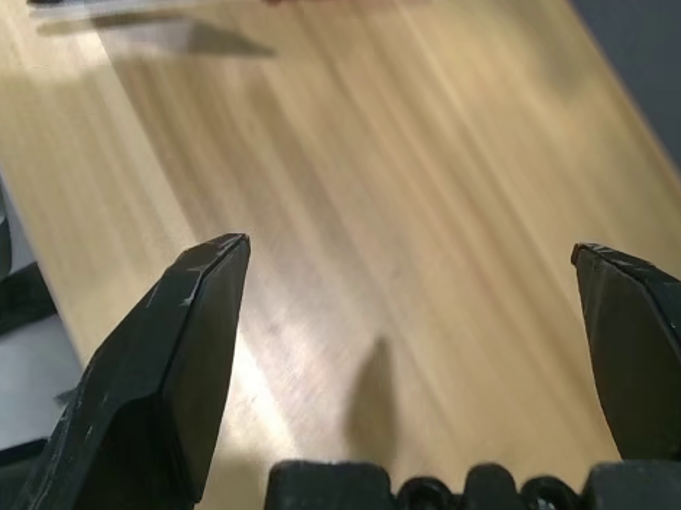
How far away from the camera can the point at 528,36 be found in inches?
11.44

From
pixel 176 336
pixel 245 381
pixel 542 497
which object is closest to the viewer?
pixel 542 497

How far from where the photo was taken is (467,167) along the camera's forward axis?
26.2 cm

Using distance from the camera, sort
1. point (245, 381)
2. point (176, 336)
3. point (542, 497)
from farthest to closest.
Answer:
point (245, 381) → point (176, 336) → point (542, 497)

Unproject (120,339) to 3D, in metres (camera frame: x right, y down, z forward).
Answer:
(-0.033, 0.013, 0.089)

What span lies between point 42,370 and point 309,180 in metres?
0.611

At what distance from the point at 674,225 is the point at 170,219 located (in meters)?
0.239

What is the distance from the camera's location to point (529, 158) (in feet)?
0.885

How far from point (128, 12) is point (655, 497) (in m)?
0.263

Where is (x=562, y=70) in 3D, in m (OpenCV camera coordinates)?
(0.116, -0.096, 0.289)

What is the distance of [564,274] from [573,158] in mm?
60

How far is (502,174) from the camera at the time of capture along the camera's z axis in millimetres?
264

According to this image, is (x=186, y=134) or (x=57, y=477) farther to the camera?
(x=186, y=134)

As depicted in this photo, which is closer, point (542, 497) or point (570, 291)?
point (542, 497)

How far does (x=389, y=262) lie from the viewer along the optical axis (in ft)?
0.793

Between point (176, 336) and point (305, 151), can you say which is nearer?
point (176, 336)

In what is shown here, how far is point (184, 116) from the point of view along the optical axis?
24.1 cm

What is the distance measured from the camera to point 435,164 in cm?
25.9

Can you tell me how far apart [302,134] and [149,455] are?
185mm

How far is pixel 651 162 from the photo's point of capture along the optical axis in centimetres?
28.6

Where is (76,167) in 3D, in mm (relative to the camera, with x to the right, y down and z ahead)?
(-103, -34, 226)

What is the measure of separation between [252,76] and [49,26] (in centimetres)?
8.6

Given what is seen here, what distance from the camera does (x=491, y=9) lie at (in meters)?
0.291
